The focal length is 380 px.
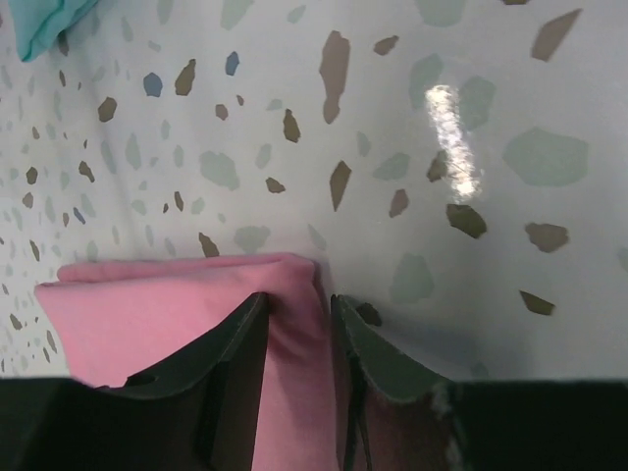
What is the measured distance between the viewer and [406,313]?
0.137 m

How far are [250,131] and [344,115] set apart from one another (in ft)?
0.152

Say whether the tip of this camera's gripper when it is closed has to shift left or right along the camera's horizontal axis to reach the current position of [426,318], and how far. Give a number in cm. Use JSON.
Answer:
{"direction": "right", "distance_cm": 4.5}

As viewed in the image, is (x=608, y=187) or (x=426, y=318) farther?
(x=426, y=318)

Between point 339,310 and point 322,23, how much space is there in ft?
0.335

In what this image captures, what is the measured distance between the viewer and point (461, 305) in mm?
126

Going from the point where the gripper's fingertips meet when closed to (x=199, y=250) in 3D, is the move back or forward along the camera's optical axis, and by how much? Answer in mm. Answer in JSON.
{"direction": "forward", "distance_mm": 45}

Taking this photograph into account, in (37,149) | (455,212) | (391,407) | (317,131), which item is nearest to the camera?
(391,407)

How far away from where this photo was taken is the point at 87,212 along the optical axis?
249 mm

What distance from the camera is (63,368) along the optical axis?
1.014 ft

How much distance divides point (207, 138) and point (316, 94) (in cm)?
6.2

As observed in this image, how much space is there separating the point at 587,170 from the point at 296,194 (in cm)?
9.7

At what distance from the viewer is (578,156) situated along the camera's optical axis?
102 mm

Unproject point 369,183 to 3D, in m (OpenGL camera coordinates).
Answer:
(0.018, 0.020, -0.137)

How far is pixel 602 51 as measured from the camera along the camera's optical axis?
9.6cm

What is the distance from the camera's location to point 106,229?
240 mm

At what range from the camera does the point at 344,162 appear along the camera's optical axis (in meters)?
0.141

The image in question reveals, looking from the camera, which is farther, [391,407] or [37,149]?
[37,149]

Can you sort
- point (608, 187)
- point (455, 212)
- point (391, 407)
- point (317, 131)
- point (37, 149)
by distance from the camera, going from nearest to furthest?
point (391, 407) → point (608, 187) → point (455, 212) → point (317, 131) → point (37, 149)

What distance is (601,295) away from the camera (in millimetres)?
104

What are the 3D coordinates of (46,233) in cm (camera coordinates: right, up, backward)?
(-20.8, 0.4, -28.8)

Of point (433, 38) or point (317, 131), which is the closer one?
point (433, 38)

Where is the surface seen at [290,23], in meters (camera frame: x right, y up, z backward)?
(-0.011, 0.082, -0.144)

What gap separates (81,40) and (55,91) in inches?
1.84

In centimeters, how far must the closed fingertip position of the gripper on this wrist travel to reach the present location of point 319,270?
1.5

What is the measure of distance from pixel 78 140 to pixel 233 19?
5.75 inches

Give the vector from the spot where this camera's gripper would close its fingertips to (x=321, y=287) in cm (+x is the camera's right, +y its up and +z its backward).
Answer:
(0.9, 0.5, -0.8)
